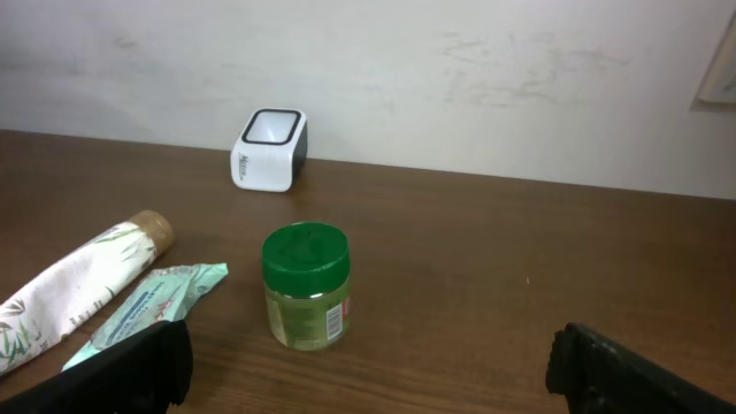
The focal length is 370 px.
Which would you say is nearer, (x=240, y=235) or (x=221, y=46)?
(x=240, y=235)

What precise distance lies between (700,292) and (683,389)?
42.8 centimetres

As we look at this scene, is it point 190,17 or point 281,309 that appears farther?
point 190,17

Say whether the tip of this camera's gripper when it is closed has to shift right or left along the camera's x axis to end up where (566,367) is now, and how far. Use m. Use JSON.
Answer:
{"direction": "right", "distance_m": 0.048}

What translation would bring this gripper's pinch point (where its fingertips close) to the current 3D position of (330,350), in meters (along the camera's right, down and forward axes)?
(-0.027, 0.082, 0.206)

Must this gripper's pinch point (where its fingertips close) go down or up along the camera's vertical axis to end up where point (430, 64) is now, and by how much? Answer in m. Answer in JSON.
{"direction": "up", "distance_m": 0.243}

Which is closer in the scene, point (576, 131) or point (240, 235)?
point (240, 235)

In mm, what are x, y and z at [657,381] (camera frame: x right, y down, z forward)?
(50, 30, 64)

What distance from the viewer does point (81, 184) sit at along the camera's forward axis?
1.807 ft

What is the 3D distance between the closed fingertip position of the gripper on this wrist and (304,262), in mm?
177

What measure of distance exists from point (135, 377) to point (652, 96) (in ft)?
2.137

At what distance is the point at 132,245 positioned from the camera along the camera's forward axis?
1.160ft

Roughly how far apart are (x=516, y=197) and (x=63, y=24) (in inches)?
31.38

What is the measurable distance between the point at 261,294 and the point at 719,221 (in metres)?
0.600

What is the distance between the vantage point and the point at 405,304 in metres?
0.349

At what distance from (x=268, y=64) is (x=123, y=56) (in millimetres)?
266

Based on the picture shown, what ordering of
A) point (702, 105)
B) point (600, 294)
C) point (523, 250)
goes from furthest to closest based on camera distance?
1. point (702, 105)
2. point (523, 250)
3. point (600, 294)

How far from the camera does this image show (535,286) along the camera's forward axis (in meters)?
0.375

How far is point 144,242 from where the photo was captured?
1.190 ft

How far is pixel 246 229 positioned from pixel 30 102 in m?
0.613

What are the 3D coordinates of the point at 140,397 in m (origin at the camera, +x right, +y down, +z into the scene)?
(-0.048, 0.041, 0.080)

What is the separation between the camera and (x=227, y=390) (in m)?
0.268

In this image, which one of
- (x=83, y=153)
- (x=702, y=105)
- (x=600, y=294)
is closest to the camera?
(x=600, y=294)

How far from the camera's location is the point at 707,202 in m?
0.548

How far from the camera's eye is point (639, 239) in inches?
17.94

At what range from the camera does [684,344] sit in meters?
0.315

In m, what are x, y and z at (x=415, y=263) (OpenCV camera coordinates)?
(0.055, 0.062, 0.403)
